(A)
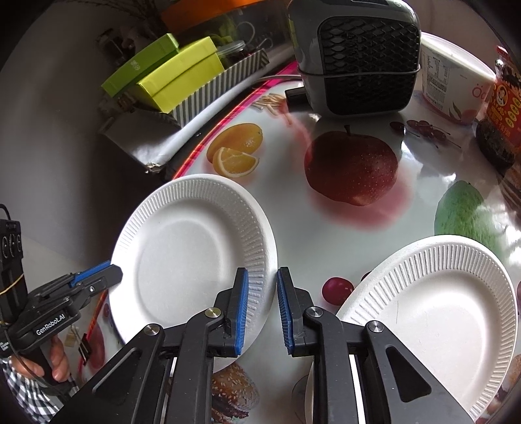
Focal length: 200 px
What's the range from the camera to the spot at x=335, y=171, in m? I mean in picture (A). around 0.151 metres
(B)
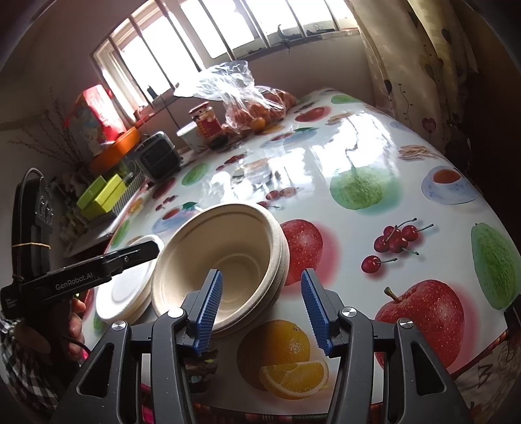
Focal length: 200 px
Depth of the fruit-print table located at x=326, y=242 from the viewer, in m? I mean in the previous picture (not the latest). around 0.131 metres
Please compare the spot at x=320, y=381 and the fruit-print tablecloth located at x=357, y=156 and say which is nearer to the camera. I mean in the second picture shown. the spot at x=320, y=381
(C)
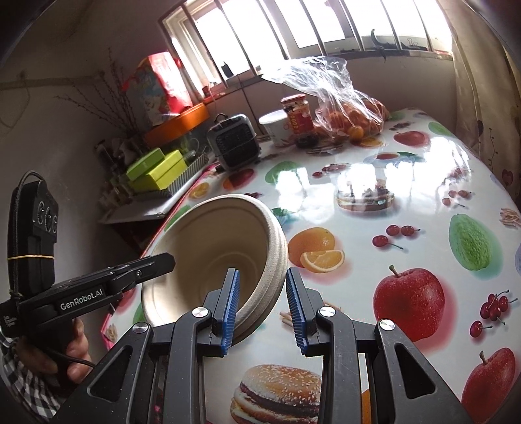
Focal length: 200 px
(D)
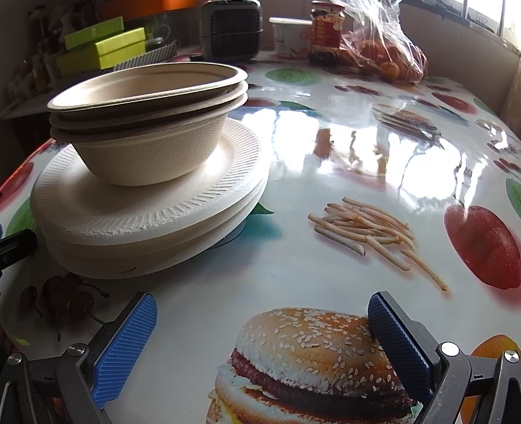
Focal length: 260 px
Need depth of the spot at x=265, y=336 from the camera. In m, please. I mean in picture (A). around 0.117 metres
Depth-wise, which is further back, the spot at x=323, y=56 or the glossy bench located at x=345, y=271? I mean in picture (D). the spot at x=323, y=56
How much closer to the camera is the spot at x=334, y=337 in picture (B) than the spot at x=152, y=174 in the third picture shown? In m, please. 0.505 metres
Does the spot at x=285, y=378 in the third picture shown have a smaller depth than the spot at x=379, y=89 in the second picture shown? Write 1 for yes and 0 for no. 1
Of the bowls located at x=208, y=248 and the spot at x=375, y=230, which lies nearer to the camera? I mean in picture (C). the bowls located at x=208, y=248
